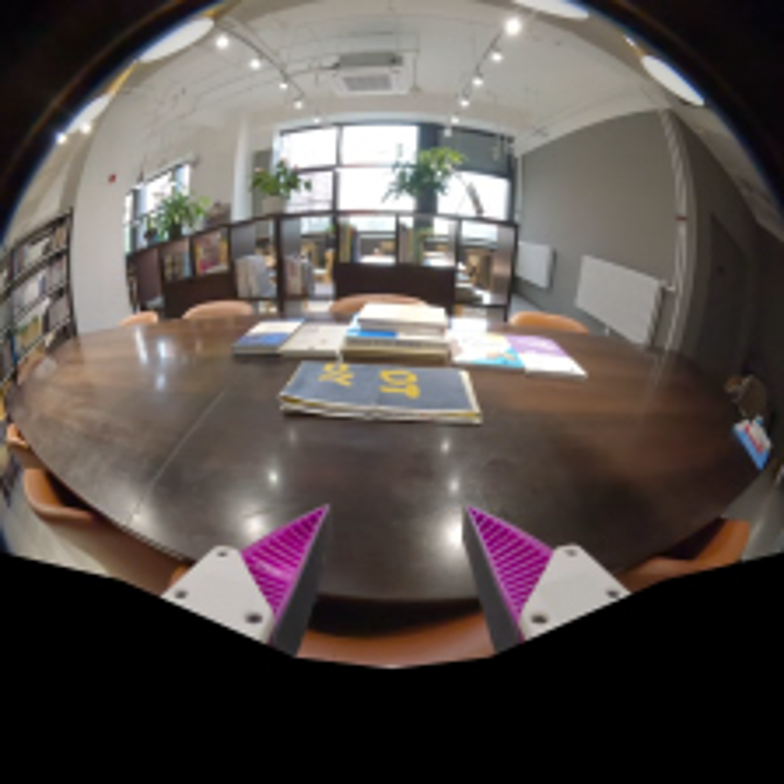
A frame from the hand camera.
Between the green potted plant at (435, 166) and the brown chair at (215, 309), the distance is one thousand four hundred twenty-nine millimetres.
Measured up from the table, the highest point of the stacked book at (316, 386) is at twenty-two millimetres.
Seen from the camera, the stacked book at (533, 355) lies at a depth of seven hundred seventy-five millimetres.
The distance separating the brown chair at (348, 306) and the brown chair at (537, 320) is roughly seven hundred sixty-three millimetres.
